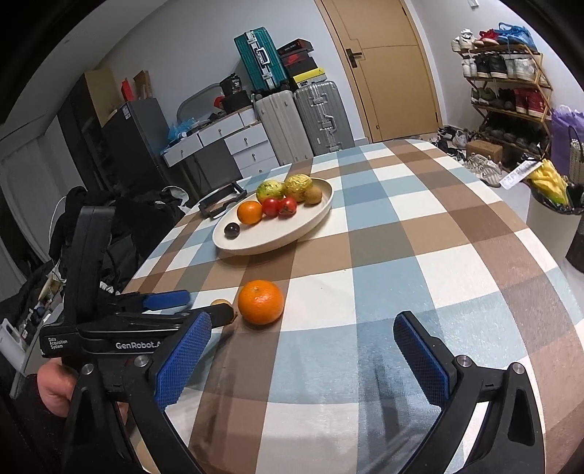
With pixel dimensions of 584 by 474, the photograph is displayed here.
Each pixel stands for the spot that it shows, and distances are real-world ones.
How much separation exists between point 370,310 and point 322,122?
1.981 meters

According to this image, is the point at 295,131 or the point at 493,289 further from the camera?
the point at 295,131

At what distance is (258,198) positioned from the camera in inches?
16.42

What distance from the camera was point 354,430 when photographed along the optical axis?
0.121 meters

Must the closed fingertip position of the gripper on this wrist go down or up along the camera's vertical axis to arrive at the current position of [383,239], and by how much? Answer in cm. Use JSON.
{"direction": "up", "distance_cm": 5.2}

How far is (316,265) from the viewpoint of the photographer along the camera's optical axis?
10.85 inches

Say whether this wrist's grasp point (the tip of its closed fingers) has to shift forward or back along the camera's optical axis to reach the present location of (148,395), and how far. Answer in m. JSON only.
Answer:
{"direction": "back", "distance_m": 0.081}

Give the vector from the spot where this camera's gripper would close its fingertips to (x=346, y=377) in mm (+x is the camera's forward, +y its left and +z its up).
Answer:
(29, -34, -65)

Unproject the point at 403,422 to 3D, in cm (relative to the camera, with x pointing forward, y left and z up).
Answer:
(11.3, -7.1, -12.1)

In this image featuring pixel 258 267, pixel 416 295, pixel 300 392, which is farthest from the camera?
pixel 258 267

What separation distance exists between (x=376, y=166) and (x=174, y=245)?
0.525 metres

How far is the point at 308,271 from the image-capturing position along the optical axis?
0.273 meters

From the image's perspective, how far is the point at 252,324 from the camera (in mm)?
233

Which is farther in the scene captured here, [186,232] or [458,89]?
[458,89]

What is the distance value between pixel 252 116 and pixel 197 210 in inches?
63.16

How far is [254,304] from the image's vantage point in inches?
8.20

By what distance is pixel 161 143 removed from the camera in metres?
2.112

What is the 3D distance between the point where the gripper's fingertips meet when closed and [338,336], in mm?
80

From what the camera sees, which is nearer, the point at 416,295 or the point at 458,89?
the point at 416,295

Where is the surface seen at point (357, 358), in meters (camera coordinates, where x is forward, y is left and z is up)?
(0.168, -0.046, -0.089)

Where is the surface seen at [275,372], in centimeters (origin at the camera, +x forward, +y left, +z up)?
(18.0, 2.4, -10.8)

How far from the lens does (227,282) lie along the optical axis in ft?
1.015

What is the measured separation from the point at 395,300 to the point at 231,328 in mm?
180

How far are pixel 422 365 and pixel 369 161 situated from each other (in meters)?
0.519

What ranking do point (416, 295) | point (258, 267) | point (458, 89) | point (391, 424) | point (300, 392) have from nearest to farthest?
point (391, 424) → point (300, 392) → point (416, 295) → point (258, 267) → point (458, 89)

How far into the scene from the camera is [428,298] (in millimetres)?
188

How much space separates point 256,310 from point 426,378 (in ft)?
0.546
